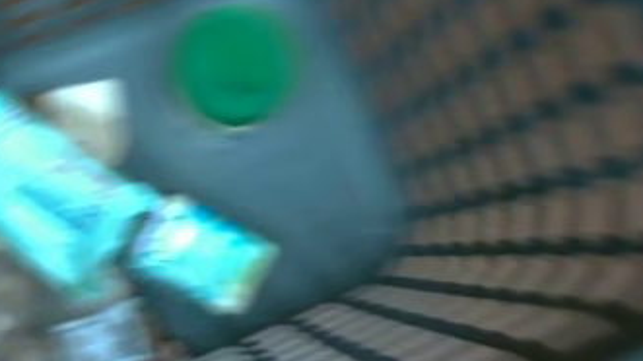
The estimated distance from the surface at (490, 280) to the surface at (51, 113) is 11 in.
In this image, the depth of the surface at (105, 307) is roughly 14 in.
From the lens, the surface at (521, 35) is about 13 in away.
